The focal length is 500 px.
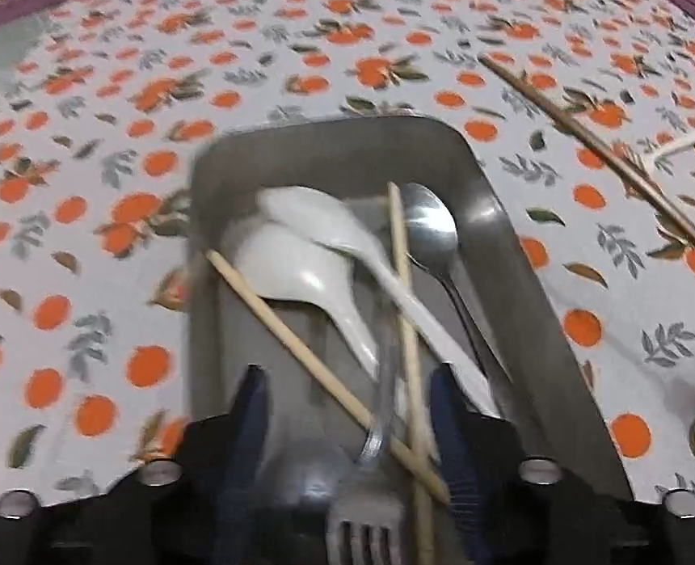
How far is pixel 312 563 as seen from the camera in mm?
153

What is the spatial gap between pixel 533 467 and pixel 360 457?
102 mm

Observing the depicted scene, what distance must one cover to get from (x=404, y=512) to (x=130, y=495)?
0.117 meters

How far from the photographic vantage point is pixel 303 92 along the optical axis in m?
0.329

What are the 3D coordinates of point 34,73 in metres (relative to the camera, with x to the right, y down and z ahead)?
(-0.299, -0.194, 0.373)

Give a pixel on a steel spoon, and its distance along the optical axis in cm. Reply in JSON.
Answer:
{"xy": [432, 229], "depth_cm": 23.4}

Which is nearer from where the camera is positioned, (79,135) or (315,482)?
(315,482)

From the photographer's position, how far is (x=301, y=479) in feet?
0.545

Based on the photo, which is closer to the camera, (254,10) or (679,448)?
(679,448)

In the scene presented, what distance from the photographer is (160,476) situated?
0.077m

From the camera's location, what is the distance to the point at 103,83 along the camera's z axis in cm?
34.9

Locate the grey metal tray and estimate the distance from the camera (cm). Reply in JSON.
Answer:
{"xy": [546, 318], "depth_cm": 16.2}

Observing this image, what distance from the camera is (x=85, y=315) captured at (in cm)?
21.8

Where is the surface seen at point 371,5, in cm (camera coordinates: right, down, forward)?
(2.3, -27.0, 43.2)

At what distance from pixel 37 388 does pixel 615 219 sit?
0.317 meters

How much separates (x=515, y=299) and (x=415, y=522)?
0.092 meters

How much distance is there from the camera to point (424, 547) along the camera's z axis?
6.16 inches

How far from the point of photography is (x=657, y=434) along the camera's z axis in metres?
0.181

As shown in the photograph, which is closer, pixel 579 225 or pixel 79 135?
pixel 579 225
